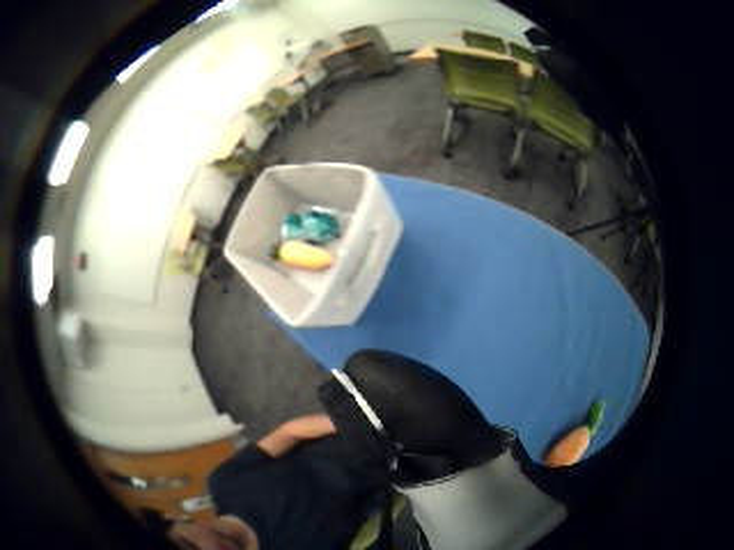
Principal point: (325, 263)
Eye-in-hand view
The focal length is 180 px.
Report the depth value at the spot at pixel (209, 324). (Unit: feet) Approximately 6.4 ft.
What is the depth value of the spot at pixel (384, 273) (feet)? I'd say 1.1 ft.
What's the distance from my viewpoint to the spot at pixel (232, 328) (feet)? About 5.5 ft.
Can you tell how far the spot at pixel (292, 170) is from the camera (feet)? Around 1.1 ft.
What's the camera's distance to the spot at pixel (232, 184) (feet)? The spot at pixel (232, 184) sits about 7.7 ft away.
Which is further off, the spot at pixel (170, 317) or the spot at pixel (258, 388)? The spot at pixel (170, 317).
